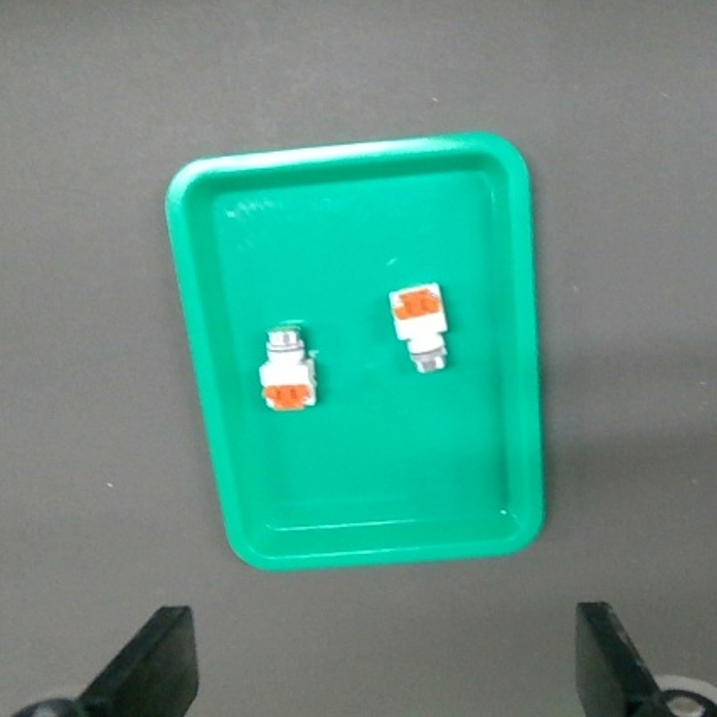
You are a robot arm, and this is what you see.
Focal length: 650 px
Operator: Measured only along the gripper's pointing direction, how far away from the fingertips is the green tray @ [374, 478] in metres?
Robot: 0.391
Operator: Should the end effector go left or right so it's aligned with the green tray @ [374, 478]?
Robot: left
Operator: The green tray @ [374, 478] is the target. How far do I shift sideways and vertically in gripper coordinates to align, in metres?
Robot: left: 0.037, down: 0.038
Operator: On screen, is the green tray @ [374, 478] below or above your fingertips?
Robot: above
